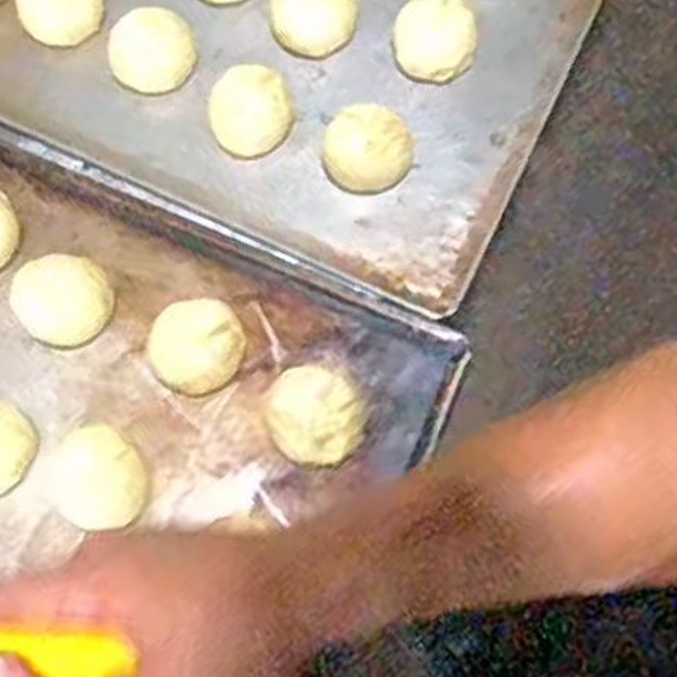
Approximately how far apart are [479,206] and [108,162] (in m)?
0.237

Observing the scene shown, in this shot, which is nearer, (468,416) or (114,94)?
(468,416)

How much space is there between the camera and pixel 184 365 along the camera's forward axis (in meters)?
0.552

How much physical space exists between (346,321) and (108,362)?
14.3 cm

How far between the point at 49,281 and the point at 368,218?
0.194m

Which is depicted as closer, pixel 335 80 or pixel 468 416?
pixel 468 416

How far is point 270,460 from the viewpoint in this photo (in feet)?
1.835

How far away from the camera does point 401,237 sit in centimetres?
58.9

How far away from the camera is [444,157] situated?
0.606 metres

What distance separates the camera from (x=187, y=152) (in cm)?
60.5

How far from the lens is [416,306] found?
57.6 cm

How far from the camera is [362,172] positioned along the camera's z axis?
1.863ft

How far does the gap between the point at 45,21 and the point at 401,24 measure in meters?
0.236

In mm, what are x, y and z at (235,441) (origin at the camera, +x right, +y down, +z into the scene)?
(-59, 58, 562)

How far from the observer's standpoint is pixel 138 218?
1.977 ft

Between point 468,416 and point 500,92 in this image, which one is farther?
point 500,92

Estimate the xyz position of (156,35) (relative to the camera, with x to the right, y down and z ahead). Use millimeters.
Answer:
(-116, -193, 601)

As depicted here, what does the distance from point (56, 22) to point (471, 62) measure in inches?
10.80

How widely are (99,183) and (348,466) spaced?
0.780 feet

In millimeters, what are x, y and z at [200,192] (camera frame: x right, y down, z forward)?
(-86, -91, 600)

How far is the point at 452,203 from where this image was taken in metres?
0.594
